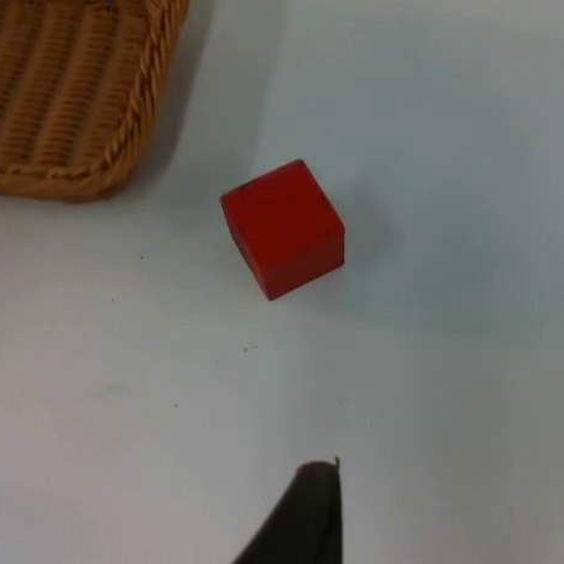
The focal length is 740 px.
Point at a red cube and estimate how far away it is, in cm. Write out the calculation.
Location: (286, 227)
Endpoints: (260, 176), (312, 279)
Size in the image = √((312 − 260)² + (279 − 176)²) = 115 px
Actual size ≈ 6.3 cm
Depth = focal length × actual size / size in the image = 740 × 6.3 / 115 = 40.5 cm
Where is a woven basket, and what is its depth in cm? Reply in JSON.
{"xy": [75, 67], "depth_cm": 45.9}
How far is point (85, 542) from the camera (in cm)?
36.3
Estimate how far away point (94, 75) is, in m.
0.457
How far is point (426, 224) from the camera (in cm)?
43.9
